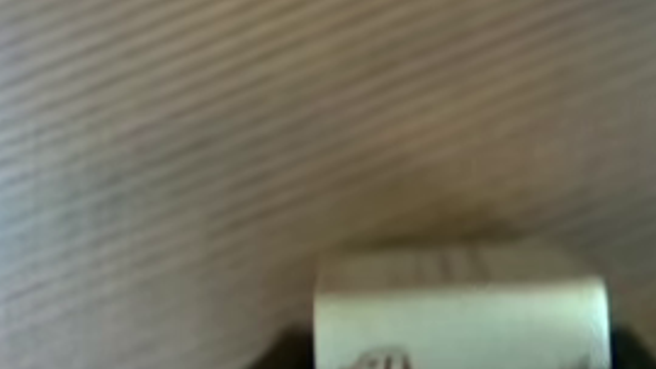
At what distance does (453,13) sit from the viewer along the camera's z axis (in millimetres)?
105

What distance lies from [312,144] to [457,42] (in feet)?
0.079

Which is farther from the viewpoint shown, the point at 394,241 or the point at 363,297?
the point at 394,241

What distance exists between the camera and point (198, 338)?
113 mm

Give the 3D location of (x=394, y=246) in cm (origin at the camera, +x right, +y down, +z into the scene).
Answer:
(0.9, 0.8, 11.1)

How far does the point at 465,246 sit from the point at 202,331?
37 mm

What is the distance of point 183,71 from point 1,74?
0.022 meters

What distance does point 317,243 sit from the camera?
0.111 metres

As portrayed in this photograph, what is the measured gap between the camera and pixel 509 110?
0.107 metres

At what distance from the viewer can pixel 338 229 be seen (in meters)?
0.110

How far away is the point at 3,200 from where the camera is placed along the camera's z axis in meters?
0.109

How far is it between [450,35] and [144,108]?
4.1 centimetres

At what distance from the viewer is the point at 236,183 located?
0.358ft

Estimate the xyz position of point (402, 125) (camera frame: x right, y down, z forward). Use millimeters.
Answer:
(10, -8, 108)

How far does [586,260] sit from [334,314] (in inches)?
1.88

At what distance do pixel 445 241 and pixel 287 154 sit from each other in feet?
0.082

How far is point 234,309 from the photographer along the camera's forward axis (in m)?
0.112

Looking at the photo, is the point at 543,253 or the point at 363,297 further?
the point at 543,253

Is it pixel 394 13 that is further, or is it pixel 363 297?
pixel 394 13

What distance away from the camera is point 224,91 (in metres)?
0.107

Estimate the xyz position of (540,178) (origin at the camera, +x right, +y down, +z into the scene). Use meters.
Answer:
(0.030, -0.001, 0.109)
